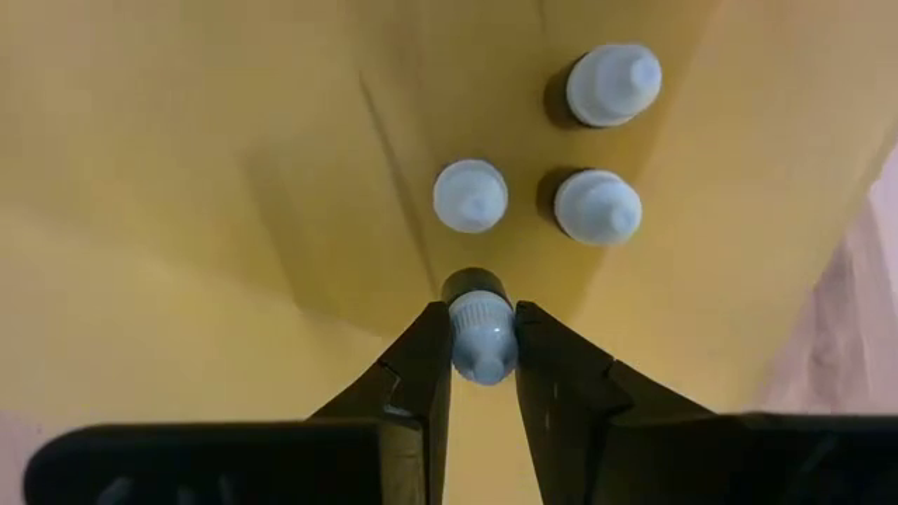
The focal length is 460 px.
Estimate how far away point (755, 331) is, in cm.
15.1
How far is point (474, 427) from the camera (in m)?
0.159
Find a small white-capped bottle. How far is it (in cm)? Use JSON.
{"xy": [469, 188], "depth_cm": 10.3}
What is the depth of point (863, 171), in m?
0.139
